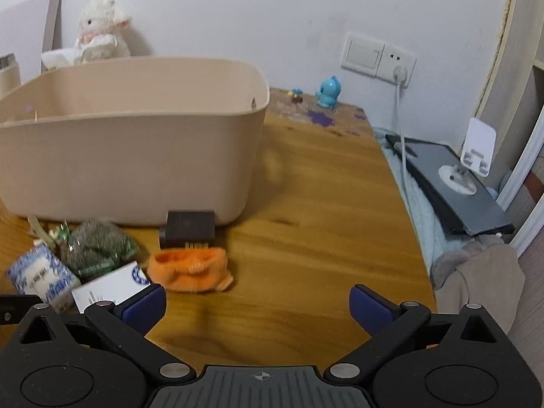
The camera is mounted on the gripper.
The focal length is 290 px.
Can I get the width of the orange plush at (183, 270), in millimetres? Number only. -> 32
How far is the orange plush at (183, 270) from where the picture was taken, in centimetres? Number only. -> 19.9
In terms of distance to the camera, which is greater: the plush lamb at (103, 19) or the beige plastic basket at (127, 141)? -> plush lamb
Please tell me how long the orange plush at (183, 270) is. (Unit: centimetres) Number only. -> 6.0
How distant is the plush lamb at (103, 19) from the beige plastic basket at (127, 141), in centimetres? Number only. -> 55.2
